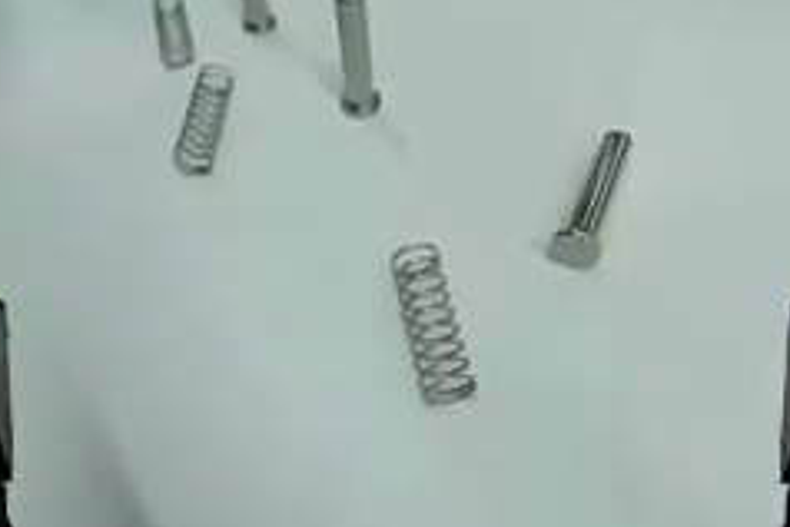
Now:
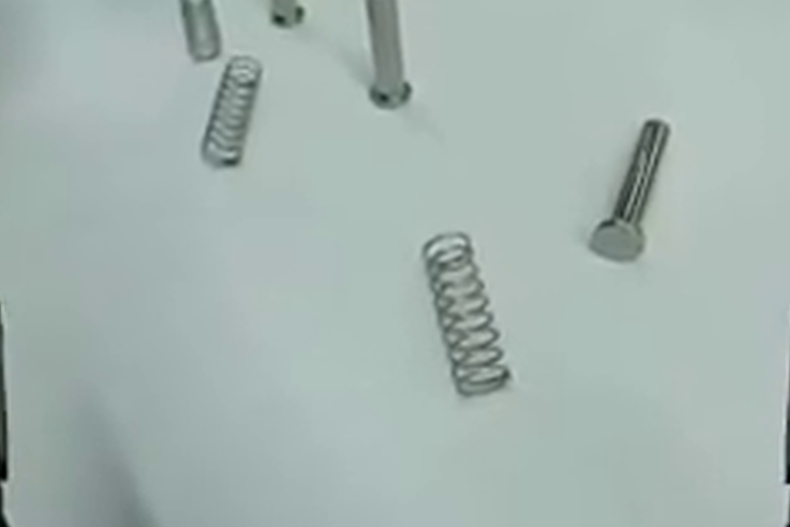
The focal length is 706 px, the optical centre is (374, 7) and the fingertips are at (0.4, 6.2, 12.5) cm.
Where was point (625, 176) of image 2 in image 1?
[584, 186]
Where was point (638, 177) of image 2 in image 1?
[597, 186]
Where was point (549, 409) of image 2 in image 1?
[517, 417]
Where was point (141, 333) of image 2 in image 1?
[114, 338]
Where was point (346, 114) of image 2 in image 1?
[317, 123]
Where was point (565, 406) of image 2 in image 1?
[533, 414]
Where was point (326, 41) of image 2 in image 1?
[298, 50]
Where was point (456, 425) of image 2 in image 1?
[428, 434]
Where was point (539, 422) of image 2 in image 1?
[508, 430]
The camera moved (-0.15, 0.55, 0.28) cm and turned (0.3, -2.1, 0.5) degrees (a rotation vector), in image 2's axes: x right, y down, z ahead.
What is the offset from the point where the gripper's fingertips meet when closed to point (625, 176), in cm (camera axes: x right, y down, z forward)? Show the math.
In image 1: (584, 186)
Lens distortion: too large to triangulate
Depth by eye ≈ 23.0 cm
Right of the camera ≈ 8.7 cm
Down from the camera ≈ 5.9 cm
Offset = (right, down, depth) - fingertips = (8.7, 5.9, 23.0) - (0.4, 6.2, 12.5) = (8.3, -0.3, 10.5) cm
Is that point where the fingertips would close? no
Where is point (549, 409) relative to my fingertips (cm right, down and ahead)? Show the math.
In image 1: (517, 417)
Lens distortion: too large to triangulate
Depth by eye ≈ 16.6 cm
Right of the camera ≈ 4.8 cm
Down from the camera ≈ 11.0 cm
Offset = (right, down, depth) - fingertips = (4.8, 11.0, 16.6) - (0.4, 6.2, 12.5) = (4.4, 4.8, 4.1) cm
Is that point where the fingertips would close? no
